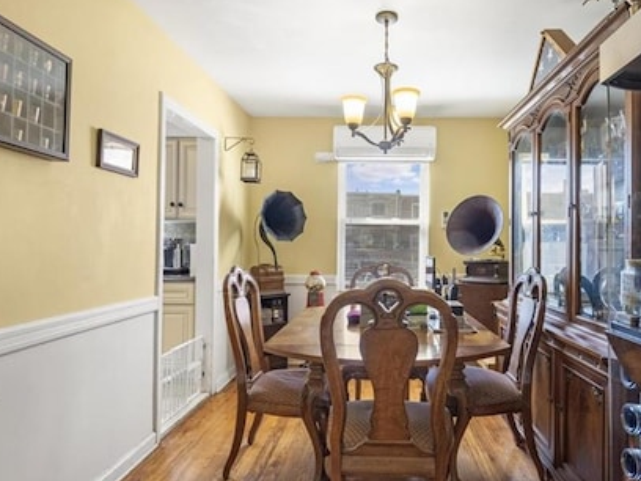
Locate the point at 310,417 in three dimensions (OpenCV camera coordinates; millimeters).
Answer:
(-35, 753, 2038)

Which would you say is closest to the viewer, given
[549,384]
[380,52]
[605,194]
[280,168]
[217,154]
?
[605,194]

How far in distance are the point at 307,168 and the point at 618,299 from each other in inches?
143

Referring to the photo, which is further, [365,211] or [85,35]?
[365,211]

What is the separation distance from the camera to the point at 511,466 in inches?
93.5

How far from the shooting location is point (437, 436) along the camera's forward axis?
63.3 inches

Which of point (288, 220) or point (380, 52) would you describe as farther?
point (288, 220)

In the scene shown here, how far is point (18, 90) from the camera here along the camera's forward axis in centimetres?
177

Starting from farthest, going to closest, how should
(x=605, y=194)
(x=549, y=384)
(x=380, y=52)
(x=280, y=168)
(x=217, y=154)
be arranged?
(x=280, y=168) > (x=217, y=154) > (x=380, y=52) > (x=549, y=384) > (x=605, y=194)

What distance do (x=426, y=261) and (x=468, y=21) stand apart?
2234 millimetres

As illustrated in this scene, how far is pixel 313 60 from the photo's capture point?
3214mm

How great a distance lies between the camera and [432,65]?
322 centimetres

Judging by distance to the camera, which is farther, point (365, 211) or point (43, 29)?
point (365, 211)

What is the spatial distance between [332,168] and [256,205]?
0.81 m

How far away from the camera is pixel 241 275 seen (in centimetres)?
253

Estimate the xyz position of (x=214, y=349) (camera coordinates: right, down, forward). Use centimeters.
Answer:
(-79, 84, 379)

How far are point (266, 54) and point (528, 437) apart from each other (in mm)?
2717

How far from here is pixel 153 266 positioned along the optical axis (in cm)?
283

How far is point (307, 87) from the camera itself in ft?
12.4

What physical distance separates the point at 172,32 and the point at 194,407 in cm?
244

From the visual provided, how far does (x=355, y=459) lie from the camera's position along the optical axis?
166 cm

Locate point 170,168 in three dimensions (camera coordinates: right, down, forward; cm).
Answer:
(-121, -59, 415)

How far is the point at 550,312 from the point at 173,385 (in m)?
2.48
